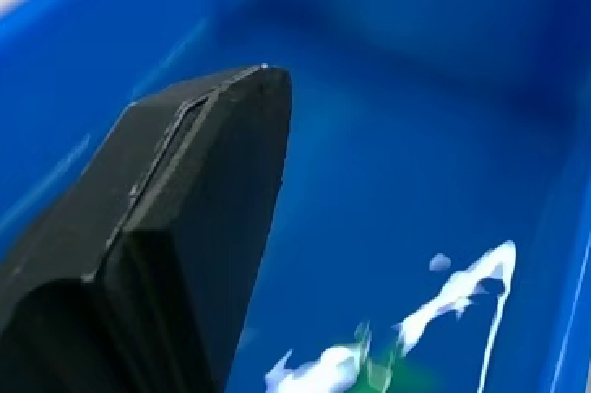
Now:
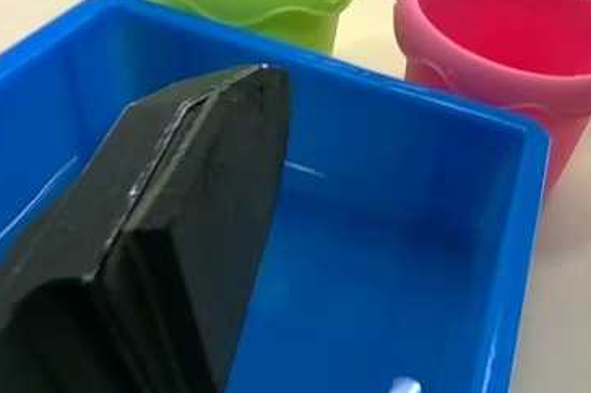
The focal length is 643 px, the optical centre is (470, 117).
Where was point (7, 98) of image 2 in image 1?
out of view
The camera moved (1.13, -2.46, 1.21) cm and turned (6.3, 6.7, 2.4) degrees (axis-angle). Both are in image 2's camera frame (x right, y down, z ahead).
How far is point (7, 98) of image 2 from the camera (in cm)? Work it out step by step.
Match in image 1: out of view, so can't triangulate
Estimated depth ≈ 21.5 cm
